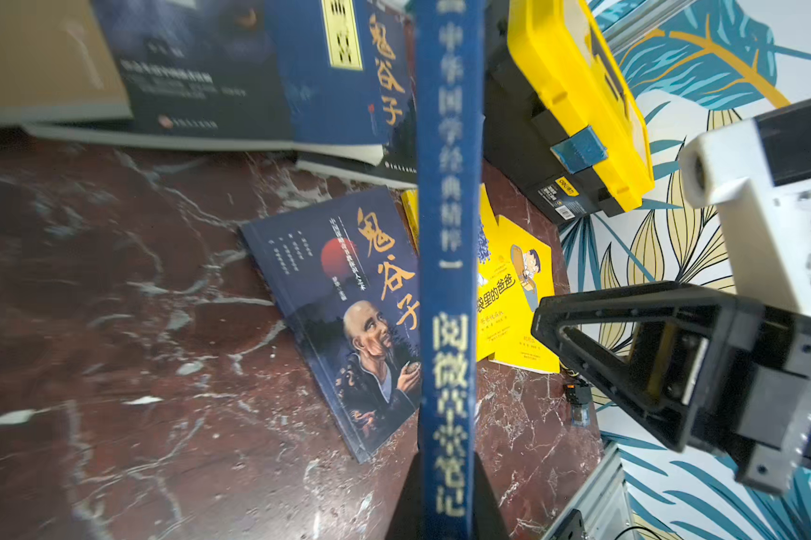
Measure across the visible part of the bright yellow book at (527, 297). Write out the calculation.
Real span ≈ 21.2 cm
Edges: (524, 369), (531, 235)
Span in the image = sqrt((531 - 524)^2 + (369 - 235)^2) = 134 px
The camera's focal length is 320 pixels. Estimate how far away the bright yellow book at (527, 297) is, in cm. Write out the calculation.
Depth = focal length * real span / span in the image = 320 * 21.2 / 134 = 50.6 cm
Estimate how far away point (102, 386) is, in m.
0.189
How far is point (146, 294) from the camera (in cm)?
21.0
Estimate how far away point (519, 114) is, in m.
0.422
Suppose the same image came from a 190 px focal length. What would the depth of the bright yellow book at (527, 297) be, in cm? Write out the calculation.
Depth = focal length * real span / span in the image = 190 * 21.2 / 134 = 30.1 cm
